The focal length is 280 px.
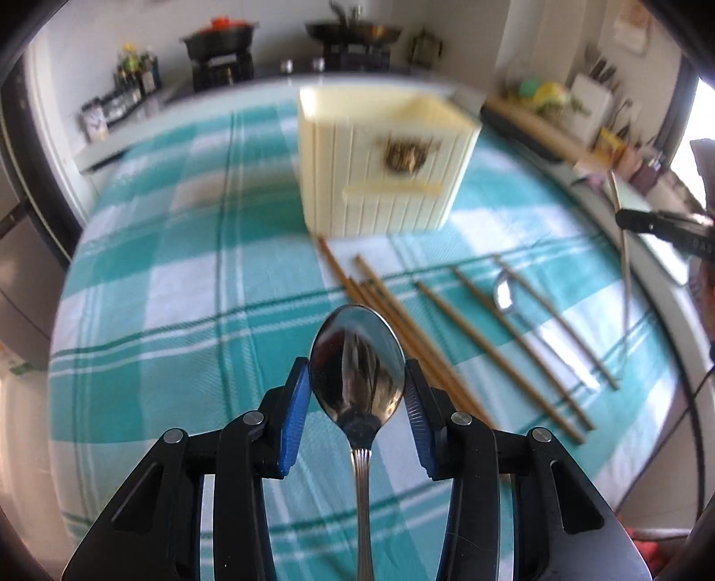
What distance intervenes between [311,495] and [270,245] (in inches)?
8.87

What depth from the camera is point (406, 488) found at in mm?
154

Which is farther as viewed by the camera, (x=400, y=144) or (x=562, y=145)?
(x=562, y=145)

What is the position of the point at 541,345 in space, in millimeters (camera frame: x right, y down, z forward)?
(184, 49, 225)

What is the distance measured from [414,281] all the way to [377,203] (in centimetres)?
8.1

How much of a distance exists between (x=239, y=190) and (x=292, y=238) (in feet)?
0.403

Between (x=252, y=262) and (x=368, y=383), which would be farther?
(x=252, y=262)

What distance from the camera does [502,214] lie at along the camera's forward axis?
0.337 m

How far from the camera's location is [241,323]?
0.703 ft

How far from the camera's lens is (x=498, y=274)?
27.2 centimetres

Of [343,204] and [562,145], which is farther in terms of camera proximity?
[562,145]

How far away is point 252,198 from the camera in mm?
306

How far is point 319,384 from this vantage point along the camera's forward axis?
10.3 centimetres

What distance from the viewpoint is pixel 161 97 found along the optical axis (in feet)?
1.648

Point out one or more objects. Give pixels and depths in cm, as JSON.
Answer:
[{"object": "spoon", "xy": [357, 380], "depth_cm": 9.8}]

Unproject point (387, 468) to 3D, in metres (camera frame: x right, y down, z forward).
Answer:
(0.022, 0.118, 0.162)

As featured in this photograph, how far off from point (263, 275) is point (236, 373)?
95 mm

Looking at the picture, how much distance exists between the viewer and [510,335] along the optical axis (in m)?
0.229
